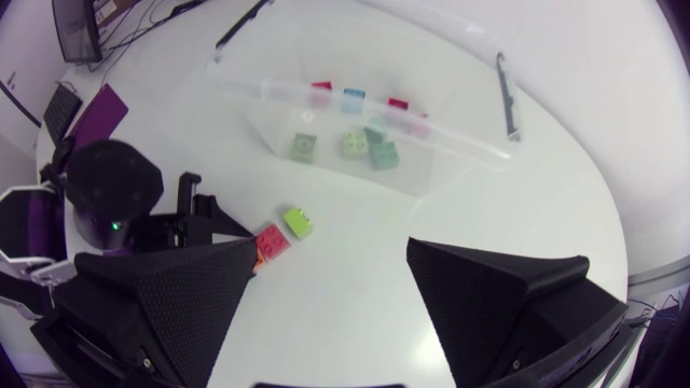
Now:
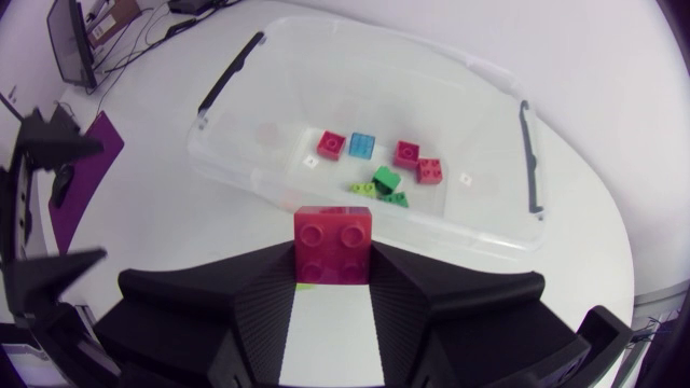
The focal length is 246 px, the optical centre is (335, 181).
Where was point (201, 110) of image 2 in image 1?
[219, 45]
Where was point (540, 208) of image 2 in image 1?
[517, 129]
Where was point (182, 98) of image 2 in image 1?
[187, 67]
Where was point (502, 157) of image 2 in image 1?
[483, 104]
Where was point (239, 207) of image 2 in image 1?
[239, 156]
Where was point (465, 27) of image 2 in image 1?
[453, 8]
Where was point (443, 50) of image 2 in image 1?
[426, 12]
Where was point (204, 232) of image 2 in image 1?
[203, 180]
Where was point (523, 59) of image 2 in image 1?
[507, 38]
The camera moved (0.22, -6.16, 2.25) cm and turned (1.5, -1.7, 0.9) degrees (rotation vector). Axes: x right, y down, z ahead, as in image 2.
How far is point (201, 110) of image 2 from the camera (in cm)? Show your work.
Same point in image 1: (219, 45)
Lens distortion: too large to triangulate
Depth ≈ 16.6 cm
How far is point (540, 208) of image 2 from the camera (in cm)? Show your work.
Same point in image 1: (517, 129)
Lens distortion: too large to triangulate
Depth ≈ 14.1 cm
